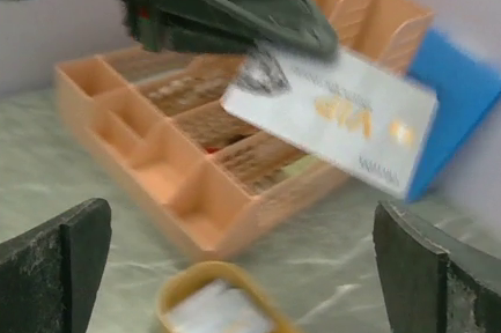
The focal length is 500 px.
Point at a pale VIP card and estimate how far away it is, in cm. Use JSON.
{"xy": [341, 108], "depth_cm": 21.9}
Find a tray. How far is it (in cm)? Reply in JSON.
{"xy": [219, 187], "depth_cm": 60.2}
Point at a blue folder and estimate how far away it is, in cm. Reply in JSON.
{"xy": [466, 83], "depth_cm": 70.0}
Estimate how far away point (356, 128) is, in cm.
21.7
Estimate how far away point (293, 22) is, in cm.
22.3
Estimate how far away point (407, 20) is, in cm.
62.3
